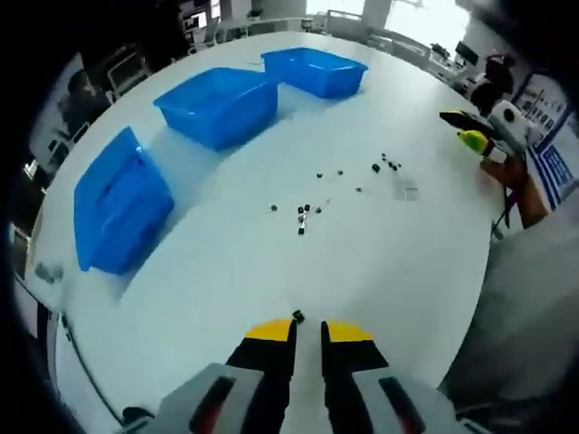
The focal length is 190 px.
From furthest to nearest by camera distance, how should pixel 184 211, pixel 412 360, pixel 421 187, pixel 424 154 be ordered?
pixel 424 154, pixel 421 187, pixel 184 211, pixel 412 360

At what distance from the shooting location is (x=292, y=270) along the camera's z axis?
0.473ft

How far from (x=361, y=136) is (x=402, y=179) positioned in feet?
0.246

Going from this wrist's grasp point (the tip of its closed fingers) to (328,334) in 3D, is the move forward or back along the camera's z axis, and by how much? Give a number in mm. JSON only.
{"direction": "back", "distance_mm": 31}

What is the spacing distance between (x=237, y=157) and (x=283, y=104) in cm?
12.4

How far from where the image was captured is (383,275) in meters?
0.147

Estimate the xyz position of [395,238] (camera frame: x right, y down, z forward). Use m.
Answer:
(0.085, 0.003, 0.160)

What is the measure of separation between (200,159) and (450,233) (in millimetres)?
294

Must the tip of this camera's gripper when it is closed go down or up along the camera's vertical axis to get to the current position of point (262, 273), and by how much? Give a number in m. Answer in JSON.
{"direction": "up", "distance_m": 0.021}

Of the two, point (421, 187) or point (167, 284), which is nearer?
point (167, 284)

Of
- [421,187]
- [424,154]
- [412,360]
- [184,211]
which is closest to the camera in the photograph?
[412,360]

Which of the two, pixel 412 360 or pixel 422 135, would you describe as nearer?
pixel 412 360

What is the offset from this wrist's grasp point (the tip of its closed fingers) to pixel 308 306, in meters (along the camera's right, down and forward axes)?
(0.007, 0.003, 0.011)

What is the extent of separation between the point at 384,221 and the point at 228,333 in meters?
0.164

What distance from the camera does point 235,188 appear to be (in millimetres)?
169

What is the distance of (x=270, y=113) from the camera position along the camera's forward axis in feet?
0.680

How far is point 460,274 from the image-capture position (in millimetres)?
150

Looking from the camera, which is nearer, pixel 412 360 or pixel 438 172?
pixel 412 360

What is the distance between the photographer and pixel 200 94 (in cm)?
22.3

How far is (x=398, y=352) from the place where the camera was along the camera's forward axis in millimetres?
122

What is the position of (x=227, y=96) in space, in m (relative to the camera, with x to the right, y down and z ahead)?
(-0.124, -0.228, 0.235)

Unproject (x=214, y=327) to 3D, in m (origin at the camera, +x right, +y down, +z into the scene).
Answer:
(-0.068, 0.072, 0.123)

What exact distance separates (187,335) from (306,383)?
0.330 feet

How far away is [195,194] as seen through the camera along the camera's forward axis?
0.542 ft

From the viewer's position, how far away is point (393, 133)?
0.725 feet

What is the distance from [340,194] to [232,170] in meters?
0.111

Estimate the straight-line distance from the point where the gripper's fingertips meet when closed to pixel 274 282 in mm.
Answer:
28
